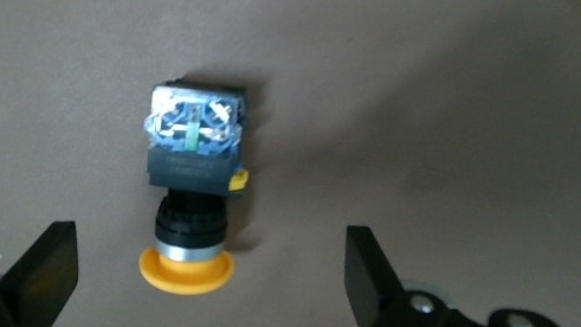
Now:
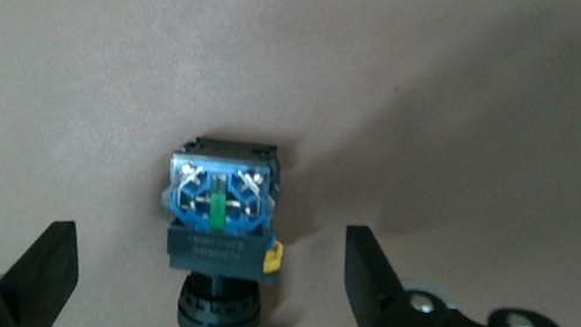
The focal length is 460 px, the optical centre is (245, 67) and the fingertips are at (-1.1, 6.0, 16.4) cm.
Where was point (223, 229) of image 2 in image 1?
[196, 151]
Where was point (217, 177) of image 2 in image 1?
[193, 107]
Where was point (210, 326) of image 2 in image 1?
[182, 234]
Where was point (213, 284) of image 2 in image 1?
[187, 199]
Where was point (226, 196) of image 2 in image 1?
[200, 123]
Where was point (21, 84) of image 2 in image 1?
[19, 29]
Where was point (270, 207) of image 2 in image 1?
[237, 133]
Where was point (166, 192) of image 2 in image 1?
[147, 119]
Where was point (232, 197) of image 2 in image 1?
[205, 124]
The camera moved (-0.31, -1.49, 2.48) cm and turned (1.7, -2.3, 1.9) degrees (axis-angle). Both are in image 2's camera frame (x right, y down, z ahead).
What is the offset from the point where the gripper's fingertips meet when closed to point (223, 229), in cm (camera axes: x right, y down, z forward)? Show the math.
Same point in image 1: (196, 151)
Lens distortion: small
Without the rotation = (196, 151) rotated by (-1.7, 2.3, -1.9) degrees = (217, 166)
Shift in y = 166 - 229 = -63 px
Pixels from centre = 166 - 67 = 99 px
Depth = (focal length * move down - pixels from centre * move ahead) / shift = (460 * (-1.49) - 99 * 2.48) / (-63) = (-685.4 - 245.52) / (-63) = -930.92 / (-63) = 14.8 cm
Right of the camera = (x - centre x) * depth / focal length = (223 - 245) * 14.8 / 460 = -0.7 cm
Down from the camera = (y - centre y) * depth / focal length = (229 - 67) * 14.8 / 460 = 5.2 cm
Offset = (right, down, depth) - fingertips = (-0.7, 5.2, 14.8) - (-1.1, 6.0, 16.4) = (0.4, -0.8, -1.6) cm
Would closing now pinch that exact spot? yes
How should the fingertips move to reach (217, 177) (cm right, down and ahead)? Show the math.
Same point in image 1: (193, 107)
Lens distortion: small
Without the rotation = (193, 107) rotated by (-1.7, 2.3, -1.9) degrees = (213, 122)
Shift in y = 122 - 177 = -55 px
Pixels from centre = 122 - 67 = 55 px
Depth = (focal length * move down - pixels from centre * move ahead) / shift = (460 * (-1.49) - 55 * 2.48) / (-55) = (-685.4 - 136.4) / (-55) = -821.8 / (-55) = 14.9 cm
Right of the camera = (x - centre x) * depth / focal length = (217 - 245) * 14.9 / 460 = -0.9 cm
Down from the camera = (y - centre y) * depth / focal length = (177 - 67) * 14.9 / 460 = 3.6 cm
Offset = (right, down, depth) - fingertips = (-0.9, 3.6, 14.9) - (-1.1, 6.0, 16.4) = (0.2, -2.4, -1.5) cm
Would closing now pinch that exact spot? no
